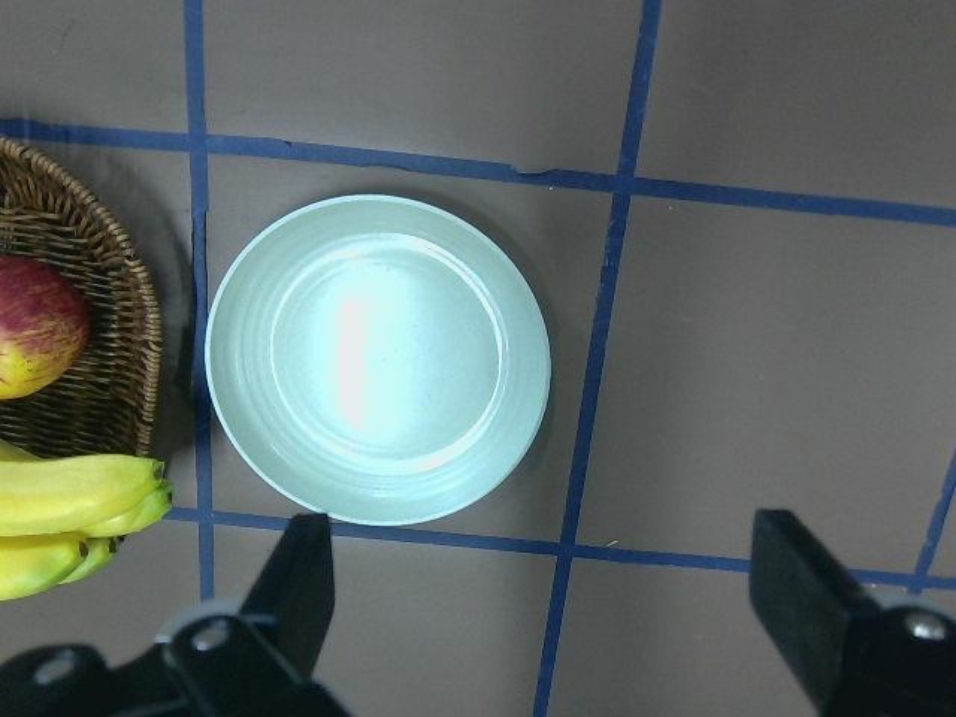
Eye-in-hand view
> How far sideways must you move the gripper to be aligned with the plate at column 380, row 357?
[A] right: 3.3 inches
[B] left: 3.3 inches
B
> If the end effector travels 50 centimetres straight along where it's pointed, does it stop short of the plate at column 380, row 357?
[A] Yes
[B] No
B
